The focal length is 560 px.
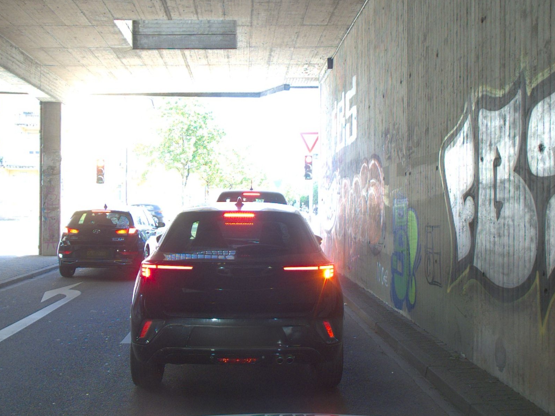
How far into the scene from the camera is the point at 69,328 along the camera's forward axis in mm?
6889

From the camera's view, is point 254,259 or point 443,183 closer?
point 254,259

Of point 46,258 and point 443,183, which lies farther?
point 46,258

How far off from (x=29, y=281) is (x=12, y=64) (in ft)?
14.6

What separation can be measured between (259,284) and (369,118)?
20.7 feet

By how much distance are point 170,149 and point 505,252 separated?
185ft

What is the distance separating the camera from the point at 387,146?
8649mm

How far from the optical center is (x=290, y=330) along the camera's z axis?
14.4 feet

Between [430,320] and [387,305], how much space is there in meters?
1.50

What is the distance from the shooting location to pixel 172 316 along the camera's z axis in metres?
4.32

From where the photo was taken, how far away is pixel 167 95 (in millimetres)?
17465

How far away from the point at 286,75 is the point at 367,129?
19.5ft

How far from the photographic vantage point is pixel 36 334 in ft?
21.4

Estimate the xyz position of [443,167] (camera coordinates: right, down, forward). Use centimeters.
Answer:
(185, -43, 633)

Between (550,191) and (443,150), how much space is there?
2.22 m

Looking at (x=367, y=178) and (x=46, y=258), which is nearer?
(x=367, y=178)

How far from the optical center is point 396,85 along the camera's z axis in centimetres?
810

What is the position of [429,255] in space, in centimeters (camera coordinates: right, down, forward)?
(181, 54, 674)

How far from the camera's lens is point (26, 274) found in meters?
11.3

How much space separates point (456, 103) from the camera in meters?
5.92

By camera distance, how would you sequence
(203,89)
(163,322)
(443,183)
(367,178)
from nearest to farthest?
(163,322) → (443,183) → (367,178) → (203,89)

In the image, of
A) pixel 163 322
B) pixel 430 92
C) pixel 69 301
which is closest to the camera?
pixel 163 322

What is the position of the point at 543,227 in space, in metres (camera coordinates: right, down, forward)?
(1.98, 0.14, 4.24)
